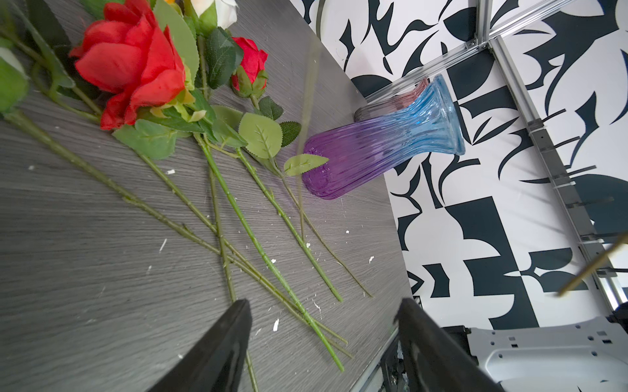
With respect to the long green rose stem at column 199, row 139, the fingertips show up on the right side of the frame.
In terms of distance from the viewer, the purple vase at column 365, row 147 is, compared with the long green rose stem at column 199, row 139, farther.
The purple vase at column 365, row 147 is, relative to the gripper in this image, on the right.
